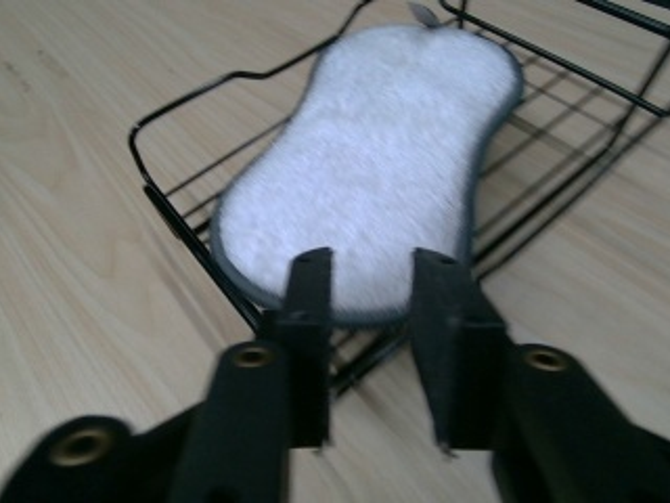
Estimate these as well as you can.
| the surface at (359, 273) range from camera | 5.9 in |
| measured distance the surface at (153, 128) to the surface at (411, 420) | 8.8 in |
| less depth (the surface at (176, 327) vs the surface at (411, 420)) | the surface at (411, 420) |
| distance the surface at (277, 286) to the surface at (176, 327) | 3.0 in |
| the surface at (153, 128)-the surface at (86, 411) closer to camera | the surface at (86, 411) |
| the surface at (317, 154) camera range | 6.9 in |
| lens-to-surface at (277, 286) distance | 5.8 in |
